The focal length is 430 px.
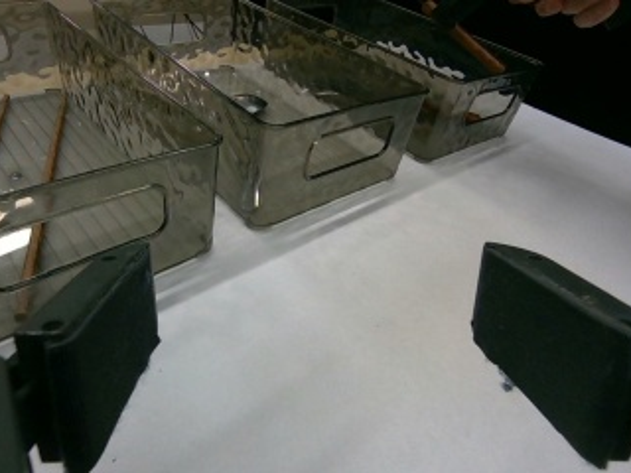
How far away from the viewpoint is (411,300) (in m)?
0.26

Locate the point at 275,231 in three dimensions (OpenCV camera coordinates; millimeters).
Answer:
(-27, -3, 281)

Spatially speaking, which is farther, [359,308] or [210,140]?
[359,308]

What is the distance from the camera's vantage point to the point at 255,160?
0.805 feet

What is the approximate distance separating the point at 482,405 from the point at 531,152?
330mm

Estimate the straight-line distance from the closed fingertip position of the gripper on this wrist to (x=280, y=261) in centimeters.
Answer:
15.1

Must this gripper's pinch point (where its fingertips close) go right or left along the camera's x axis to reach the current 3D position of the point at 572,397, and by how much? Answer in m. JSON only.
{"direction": "right", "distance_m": 0.043}

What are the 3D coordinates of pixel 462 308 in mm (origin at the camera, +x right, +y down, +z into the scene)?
(87, 43, 262)

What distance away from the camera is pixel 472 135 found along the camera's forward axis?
42.0 centimetres

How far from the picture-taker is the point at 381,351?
225 millimetres

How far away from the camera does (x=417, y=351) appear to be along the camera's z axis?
23.0 centimetres

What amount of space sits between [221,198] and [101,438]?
0.771 feet

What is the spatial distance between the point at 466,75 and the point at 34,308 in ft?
1.56

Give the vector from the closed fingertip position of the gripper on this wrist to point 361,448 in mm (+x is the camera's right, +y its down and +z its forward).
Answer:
(18, 84, 71)

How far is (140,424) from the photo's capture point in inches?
6.68

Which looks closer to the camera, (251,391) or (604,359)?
(604,359)

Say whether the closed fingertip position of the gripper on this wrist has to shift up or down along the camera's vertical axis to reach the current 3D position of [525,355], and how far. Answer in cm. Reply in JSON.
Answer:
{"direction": "down", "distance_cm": 1.7}

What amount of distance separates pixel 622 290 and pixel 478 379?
15.5cm

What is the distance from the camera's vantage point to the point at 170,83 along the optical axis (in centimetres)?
29.0

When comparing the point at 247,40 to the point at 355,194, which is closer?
the point at 355,194

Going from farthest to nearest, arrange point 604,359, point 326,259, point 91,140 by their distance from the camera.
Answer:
1. point 91,140
2. point 326,259
3. point 604,359

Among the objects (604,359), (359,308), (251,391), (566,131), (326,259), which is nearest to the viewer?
(604,359)

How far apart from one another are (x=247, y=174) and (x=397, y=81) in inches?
6.03

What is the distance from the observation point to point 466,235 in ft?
1.06

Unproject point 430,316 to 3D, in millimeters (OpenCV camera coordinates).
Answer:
(66, 46, 252)

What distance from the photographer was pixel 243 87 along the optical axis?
45.2cm

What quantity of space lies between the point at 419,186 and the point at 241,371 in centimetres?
23.1
